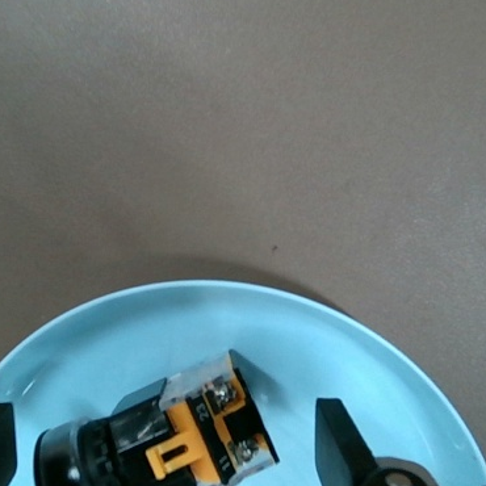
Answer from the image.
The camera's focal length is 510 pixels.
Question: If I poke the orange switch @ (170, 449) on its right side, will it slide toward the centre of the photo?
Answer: no

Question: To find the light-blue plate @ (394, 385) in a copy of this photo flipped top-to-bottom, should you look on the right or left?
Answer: right

